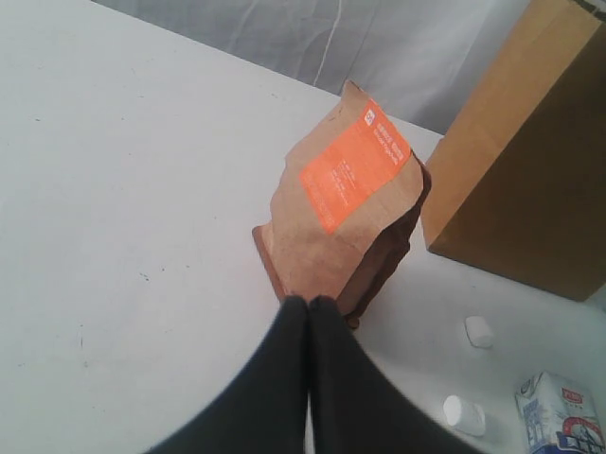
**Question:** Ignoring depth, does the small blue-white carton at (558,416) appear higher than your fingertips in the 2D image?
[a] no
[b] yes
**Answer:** a

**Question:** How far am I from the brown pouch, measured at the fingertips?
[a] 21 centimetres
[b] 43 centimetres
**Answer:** a

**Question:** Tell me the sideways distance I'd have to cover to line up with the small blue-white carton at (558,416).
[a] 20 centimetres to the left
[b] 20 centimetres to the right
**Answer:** b

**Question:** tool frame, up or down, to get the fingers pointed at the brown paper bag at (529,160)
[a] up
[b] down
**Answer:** b

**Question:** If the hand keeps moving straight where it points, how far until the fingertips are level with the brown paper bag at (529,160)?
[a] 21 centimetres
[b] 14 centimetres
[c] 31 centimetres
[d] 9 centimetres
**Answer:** c

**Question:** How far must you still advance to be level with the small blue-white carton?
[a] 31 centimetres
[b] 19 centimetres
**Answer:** b

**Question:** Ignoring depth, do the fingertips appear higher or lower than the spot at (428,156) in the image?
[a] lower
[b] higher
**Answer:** a

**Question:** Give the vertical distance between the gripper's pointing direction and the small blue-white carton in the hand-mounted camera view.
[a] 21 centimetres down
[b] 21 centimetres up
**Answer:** a

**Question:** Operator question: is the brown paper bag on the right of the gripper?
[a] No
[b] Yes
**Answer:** b

